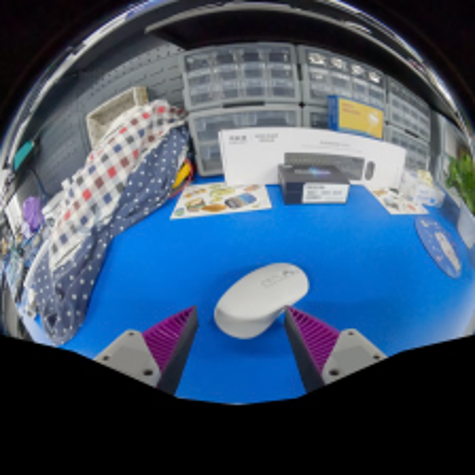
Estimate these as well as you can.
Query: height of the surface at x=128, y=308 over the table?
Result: It's 0 mm up.
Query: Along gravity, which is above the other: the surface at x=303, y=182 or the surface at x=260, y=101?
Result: It's the surface at x=260, y=101.
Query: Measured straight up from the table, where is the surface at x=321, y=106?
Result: Its height is 195 mm.
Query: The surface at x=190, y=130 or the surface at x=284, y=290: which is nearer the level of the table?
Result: It's the surface at x=284, y=290.
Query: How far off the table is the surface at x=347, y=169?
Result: Its height is 44 mm.
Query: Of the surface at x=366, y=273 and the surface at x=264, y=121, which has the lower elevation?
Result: It's the surface at x=366, y=273.
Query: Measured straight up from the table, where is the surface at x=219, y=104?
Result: It's 201 mm up.
